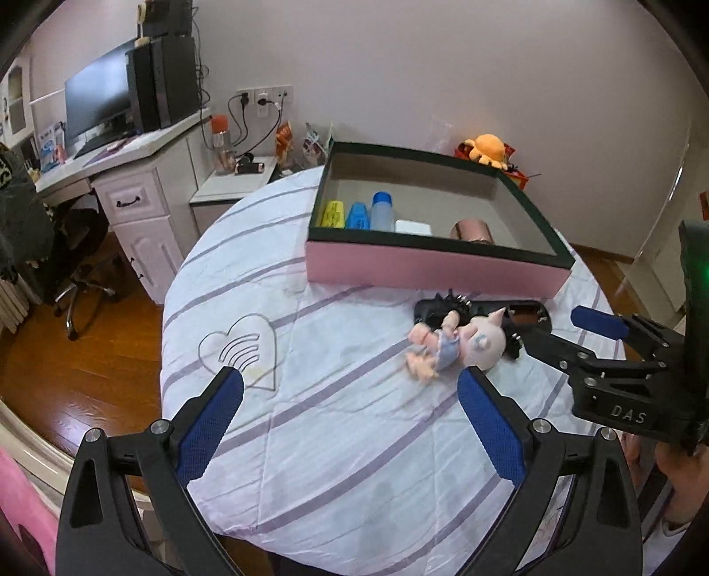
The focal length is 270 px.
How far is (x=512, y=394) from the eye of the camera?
18.1cm

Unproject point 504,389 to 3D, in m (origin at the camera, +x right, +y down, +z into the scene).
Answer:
(0.126, 0.079, 0.184)

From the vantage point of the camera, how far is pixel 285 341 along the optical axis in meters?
0.20

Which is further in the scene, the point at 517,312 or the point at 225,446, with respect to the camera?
the point at 517,312

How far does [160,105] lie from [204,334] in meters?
0.96

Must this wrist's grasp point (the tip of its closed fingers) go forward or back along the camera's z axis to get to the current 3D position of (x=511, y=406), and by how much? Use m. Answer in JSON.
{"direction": "back", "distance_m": 0.054}

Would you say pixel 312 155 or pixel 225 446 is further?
pixel 312 155

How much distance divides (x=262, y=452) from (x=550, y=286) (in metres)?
0.32

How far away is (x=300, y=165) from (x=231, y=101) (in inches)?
18.05

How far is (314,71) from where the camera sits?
33.66 inches

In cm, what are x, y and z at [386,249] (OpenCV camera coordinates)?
(3.2, -3.5, 22.3)

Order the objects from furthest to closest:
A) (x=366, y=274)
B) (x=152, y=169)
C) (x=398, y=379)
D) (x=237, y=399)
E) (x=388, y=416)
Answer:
(x=152, y=169), (x=366, y=274), (x=398, y=379), (x=388, y=416), (x=237, y=399)

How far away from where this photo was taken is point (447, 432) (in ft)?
0.53

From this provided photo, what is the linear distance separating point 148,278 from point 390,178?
3.485 ft

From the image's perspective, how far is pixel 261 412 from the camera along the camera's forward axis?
163 millimetres

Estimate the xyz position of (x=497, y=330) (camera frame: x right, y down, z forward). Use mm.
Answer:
(111, 29, 179)

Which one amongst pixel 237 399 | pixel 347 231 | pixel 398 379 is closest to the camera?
pixel 237 399

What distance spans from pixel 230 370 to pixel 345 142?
0.37 meters

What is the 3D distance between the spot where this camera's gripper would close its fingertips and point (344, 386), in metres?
0.06

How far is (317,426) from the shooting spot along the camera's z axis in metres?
0.16

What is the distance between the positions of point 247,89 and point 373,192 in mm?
1013

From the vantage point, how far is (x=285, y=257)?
26.7 centimetres

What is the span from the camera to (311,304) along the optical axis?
0.23m

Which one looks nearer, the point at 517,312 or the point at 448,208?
the point at 517,312

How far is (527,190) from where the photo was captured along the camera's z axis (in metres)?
1.28

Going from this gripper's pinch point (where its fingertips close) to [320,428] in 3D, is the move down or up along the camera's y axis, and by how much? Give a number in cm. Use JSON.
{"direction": "down", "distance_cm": 5.3}

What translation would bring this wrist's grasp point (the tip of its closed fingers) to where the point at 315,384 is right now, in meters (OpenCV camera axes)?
(-0.022, 0.029, 0.051)
